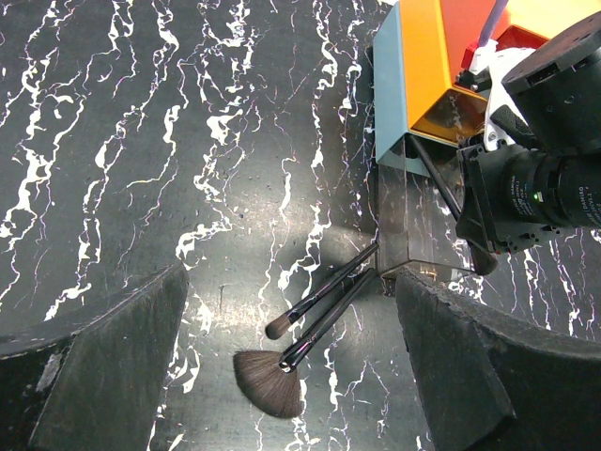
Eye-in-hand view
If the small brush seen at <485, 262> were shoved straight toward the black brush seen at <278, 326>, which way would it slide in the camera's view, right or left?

left

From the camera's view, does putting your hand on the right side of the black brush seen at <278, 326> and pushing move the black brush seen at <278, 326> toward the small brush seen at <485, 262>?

no

